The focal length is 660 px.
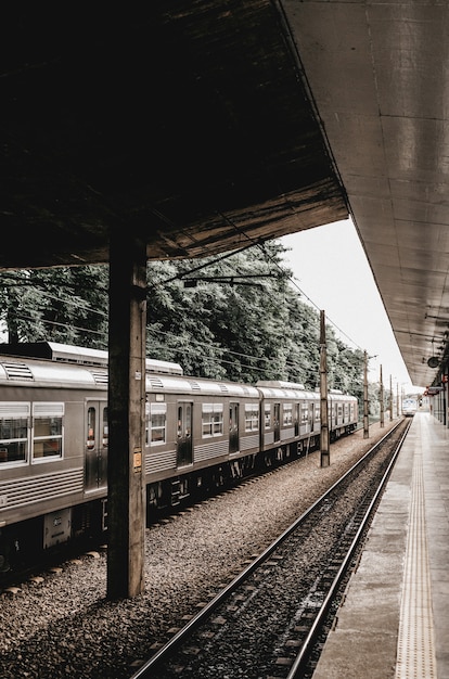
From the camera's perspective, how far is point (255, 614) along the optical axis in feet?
24.0

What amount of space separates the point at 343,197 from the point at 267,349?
2808cm

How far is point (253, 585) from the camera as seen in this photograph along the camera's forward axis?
27.9ft

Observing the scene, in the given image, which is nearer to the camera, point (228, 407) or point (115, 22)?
point (115, 22)

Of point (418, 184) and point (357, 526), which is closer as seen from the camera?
point (418, 184)

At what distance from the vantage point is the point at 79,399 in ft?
33.7

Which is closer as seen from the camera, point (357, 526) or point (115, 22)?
point (115, 22)

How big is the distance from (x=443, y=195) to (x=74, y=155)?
15.5 ft

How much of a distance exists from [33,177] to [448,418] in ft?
132

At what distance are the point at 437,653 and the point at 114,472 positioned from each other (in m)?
4.21

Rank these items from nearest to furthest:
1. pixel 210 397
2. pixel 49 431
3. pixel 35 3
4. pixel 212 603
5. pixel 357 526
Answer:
pixel 35 3 < pixel 212 603 < pixel 49 431 < pixel 357 526 < pixel 210 397

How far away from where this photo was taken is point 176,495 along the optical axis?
14.3 metres

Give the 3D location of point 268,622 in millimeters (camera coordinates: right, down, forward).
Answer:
(469, 3014, 7070)

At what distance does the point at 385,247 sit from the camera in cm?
1234

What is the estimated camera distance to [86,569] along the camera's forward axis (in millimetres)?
9297

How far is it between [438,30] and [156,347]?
23389 mm

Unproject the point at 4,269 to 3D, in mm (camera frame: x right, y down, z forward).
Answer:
(-3950, -1258, 11922)

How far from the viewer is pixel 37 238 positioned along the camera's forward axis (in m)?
9.64

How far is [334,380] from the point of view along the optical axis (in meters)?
63.9

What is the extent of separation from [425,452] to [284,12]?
26.0 metres

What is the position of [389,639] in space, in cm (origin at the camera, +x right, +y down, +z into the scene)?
(154, 279, 618)

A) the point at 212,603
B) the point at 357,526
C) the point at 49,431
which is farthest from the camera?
the point at 357,526

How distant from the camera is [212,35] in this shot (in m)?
5.21
